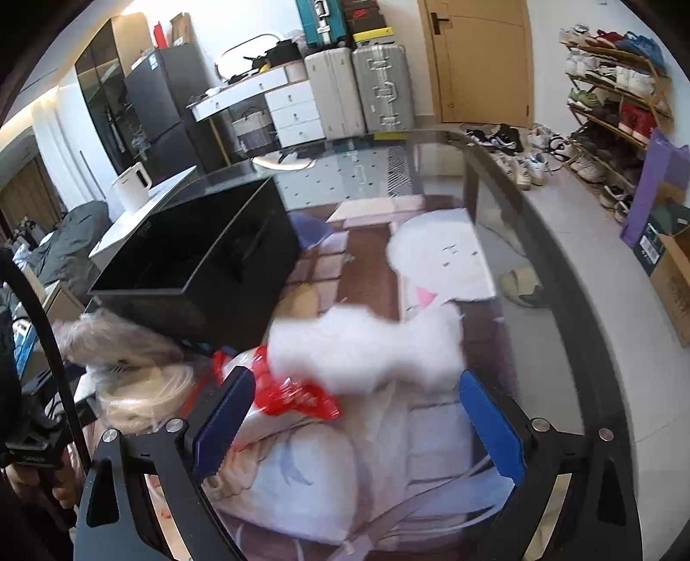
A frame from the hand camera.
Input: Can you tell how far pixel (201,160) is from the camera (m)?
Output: I'd say 1.729 m.
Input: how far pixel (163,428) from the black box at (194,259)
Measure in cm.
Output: That's roughly 24.0 cm.
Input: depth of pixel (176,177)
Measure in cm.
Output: The depth is 107.4 cm.
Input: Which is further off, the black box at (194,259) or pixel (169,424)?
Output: The black box at (194,259) is more distant.
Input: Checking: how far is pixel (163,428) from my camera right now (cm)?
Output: Maybe 5.9 cm.
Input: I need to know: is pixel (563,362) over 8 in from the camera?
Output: No
